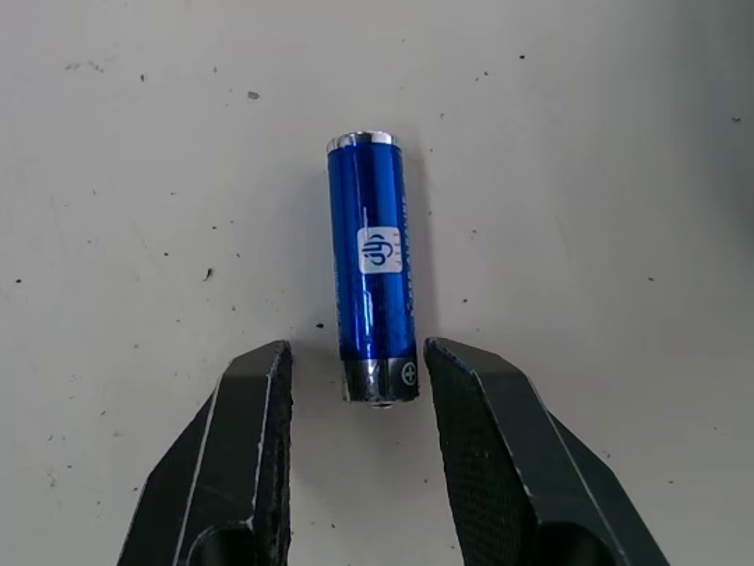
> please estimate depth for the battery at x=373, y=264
approximately 0.10 metres
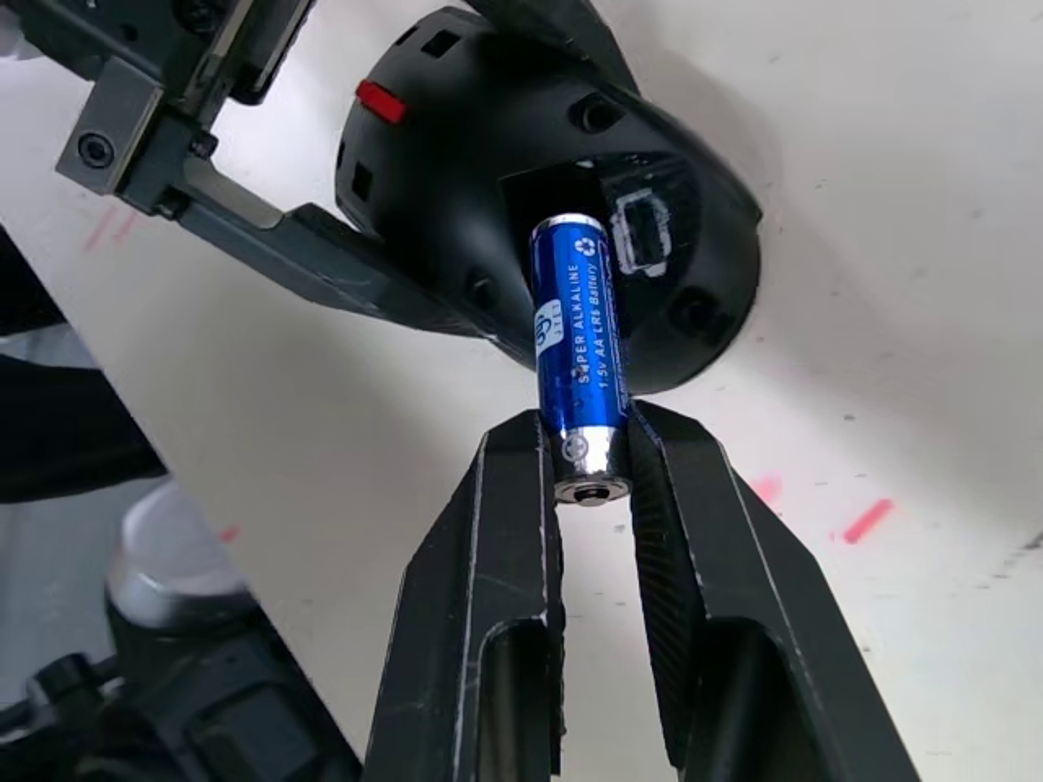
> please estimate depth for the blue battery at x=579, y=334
approximately 0.10 metres
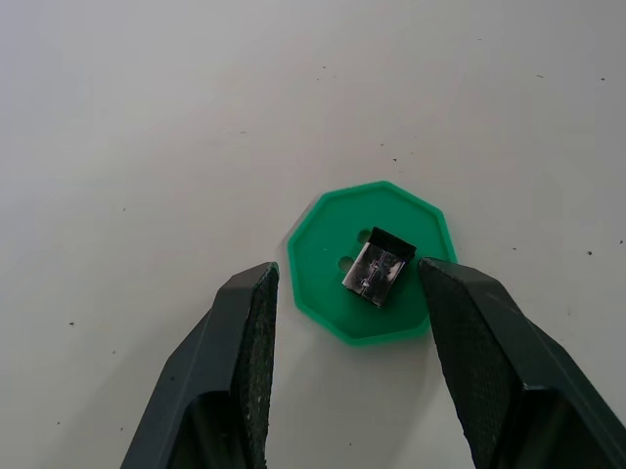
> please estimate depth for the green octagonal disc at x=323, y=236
approximately 0.11 metres
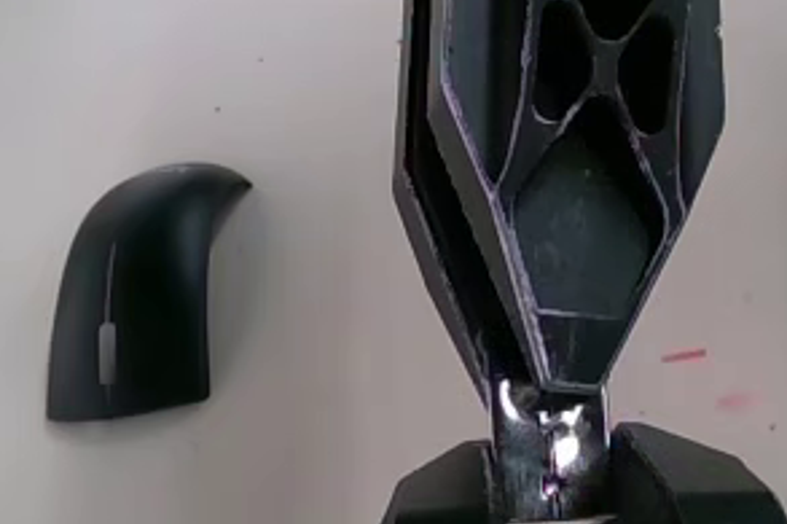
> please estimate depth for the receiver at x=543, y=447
approximately 0.10 metres
